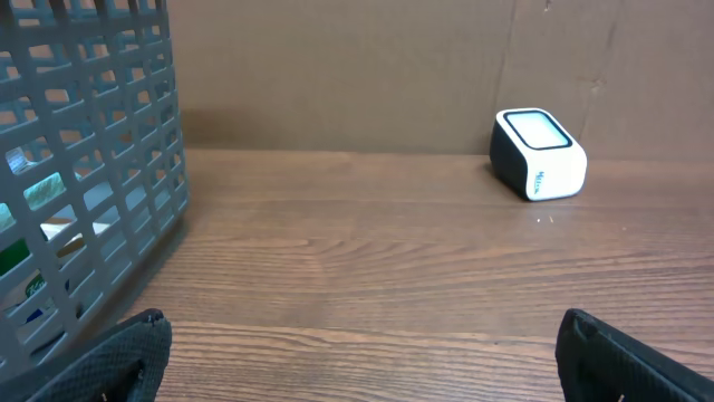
The move that takes the tool tip to the grey basket at (90, 117), in its own frame, is eighteen centimetres left, two centimetres up and sixteen centimetres forward.
